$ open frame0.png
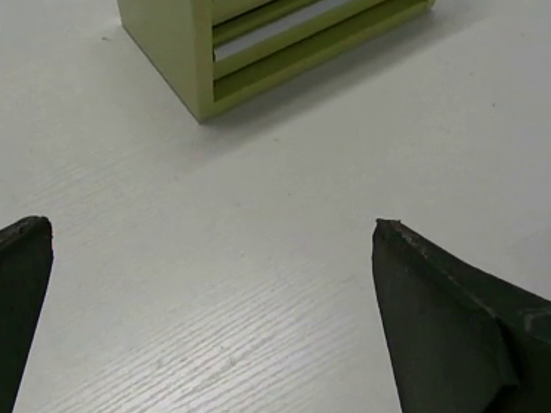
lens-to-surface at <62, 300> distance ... 16.0 in
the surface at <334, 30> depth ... 21.0 in
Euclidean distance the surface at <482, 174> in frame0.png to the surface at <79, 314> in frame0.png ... 13.1 in
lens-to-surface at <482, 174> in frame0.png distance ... 19.1 in
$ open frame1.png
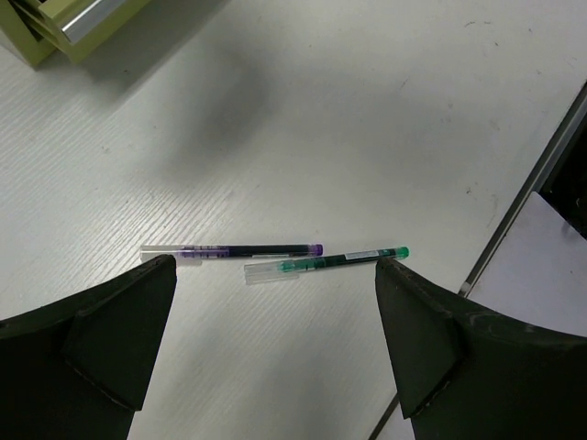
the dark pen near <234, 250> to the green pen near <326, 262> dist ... 3.0 in
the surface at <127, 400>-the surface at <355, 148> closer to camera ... The surface at <127, 400>
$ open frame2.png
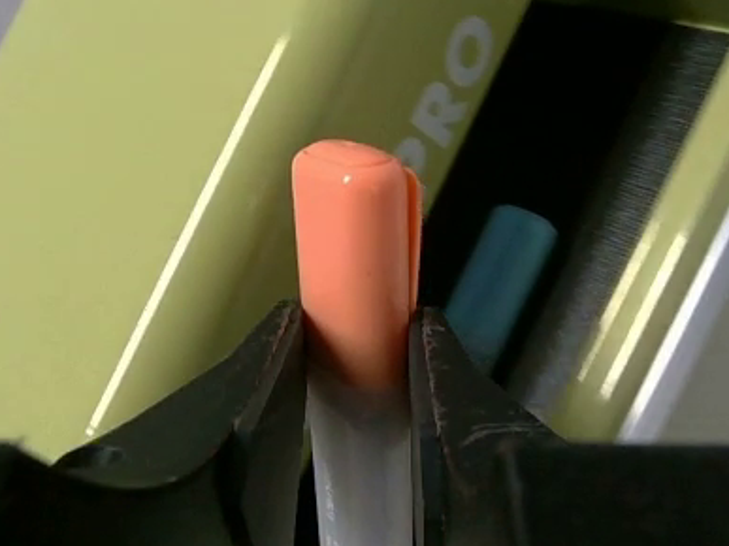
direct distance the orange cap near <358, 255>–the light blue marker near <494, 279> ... 4.5 in
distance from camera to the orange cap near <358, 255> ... 4.9 in
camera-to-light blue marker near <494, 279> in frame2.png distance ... 9.1 in
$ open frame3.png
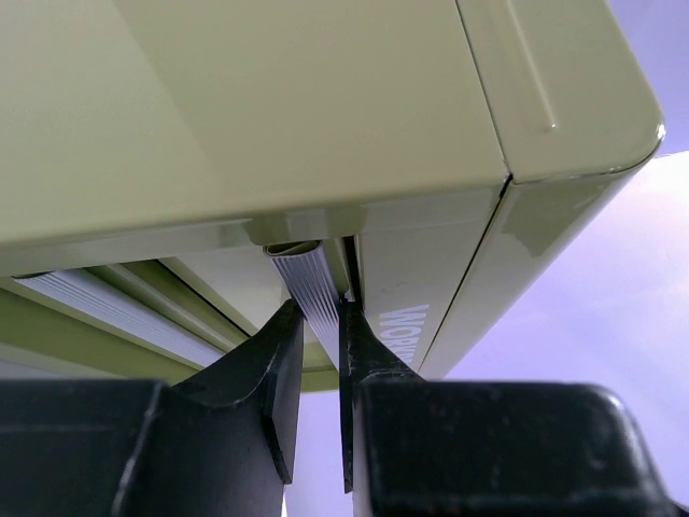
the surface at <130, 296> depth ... 6.0 in
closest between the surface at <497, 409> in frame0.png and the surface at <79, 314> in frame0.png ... The surface at <497, 409> in frame0.png
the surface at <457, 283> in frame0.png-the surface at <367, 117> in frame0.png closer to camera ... The surface at <457, 283> in frame0.png
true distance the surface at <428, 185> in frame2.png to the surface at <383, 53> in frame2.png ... 1.6 in
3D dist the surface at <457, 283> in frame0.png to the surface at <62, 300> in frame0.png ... 14.1 in
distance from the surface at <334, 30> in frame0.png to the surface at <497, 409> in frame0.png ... 19.3 in
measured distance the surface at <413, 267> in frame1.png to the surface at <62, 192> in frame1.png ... 11.4 in
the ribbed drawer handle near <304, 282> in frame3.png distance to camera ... 4.9 in
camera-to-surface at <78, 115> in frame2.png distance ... 7.6 in
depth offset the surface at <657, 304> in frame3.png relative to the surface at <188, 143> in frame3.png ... 22.1 in
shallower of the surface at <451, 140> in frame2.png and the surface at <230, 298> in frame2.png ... The surface at <230, 298> in frame2.png
